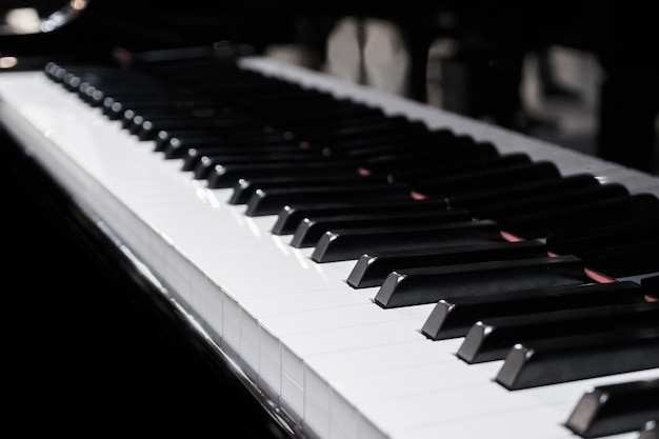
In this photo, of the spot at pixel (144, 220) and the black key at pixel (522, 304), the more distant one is the spot at pixel (144, 220).
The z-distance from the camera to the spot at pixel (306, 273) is 62.3 cm.
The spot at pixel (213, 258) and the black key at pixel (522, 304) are 15.1 cm apart.
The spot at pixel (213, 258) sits 64.7 cm from the camera.
